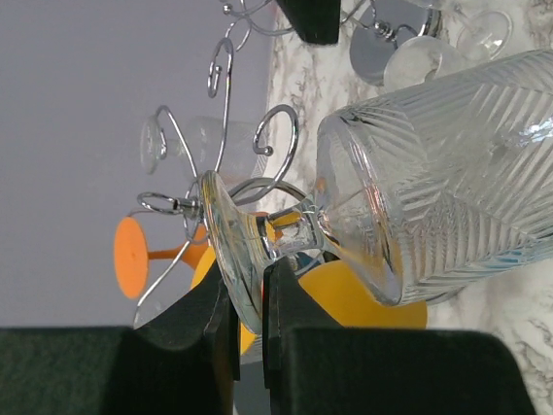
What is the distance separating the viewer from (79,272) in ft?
1.933

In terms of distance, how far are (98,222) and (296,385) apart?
65.0 centimetres

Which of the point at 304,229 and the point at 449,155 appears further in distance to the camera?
the point at 304,229

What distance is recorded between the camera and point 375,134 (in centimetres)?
10.4

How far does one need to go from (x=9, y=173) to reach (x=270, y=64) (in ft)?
1.792

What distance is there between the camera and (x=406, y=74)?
352 mm

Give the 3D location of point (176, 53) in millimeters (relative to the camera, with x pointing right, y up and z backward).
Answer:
(-188, 288, -714)

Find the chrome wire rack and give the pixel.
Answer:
(223, 151)

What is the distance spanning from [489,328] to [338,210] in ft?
1.302

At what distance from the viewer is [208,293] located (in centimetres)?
9.8

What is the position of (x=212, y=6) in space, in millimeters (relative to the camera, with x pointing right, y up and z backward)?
(-130, 406, -768)

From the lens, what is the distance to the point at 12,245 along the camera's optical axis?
0.537 metres

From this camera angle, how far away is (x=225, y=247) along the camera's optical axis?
0.340ft

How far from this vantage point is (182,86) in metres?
0.718

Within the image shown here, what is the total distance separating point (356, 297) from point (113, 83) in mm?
569

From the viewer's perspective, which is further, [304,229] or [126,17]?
[126,17]

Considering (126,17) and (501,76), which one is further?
(126,17)

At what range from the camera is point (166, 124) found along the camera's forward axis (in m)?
0.364
